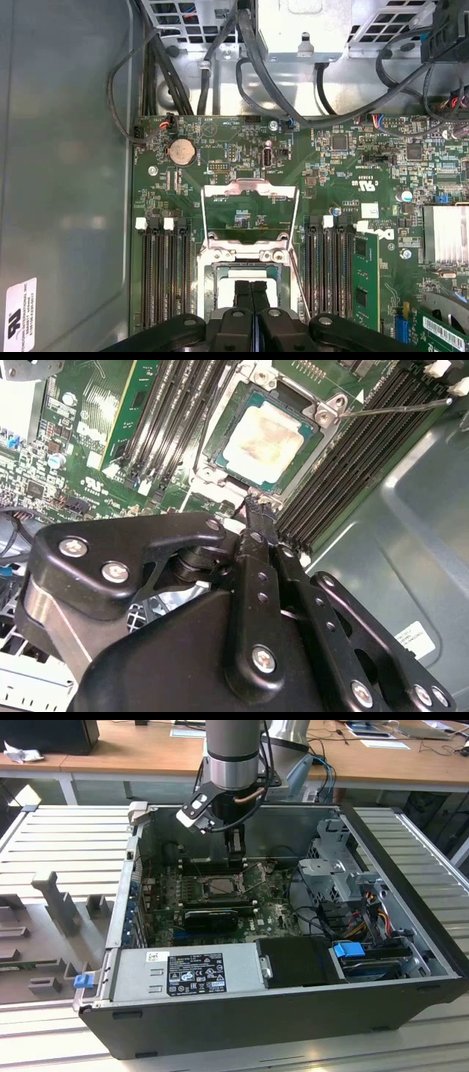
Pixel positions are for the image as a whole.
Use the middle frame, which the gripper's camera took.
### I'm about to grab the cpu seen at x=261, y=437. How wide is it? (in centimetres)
4.3 cm

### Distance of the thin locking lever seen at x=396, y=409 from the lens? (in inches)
7.1 in

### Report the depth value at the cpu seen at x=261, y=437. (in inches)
7.4 in

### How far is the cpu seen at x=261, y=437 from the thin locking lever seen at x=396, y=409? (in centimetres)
8.5 cm

